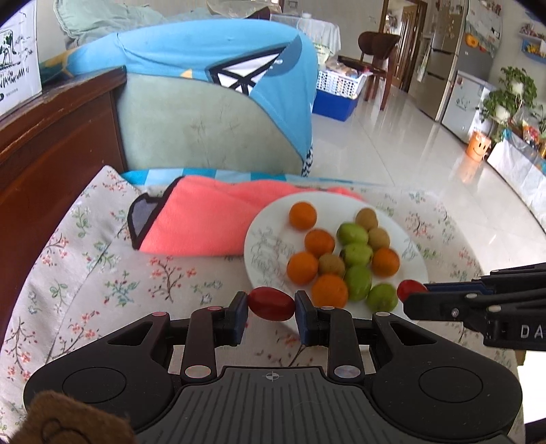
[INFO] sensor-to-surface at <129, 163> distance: 398 millimeters
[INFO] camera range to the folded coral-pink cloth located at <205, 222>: 264 millimeters
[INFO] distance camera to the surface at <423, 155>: 1454 millimeters
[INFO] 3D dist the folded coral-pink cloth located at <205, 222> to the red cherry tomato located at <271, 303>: 158 millimeters
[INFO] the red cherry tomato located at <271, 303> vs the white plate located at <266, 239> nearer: the red cherry tomato
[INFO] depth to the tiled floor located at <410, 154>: 1407 millimeters
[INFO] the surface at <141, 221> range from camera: 281 millimeters
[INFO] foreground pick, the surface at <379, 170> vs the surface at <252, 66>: the surface at <252, 66>
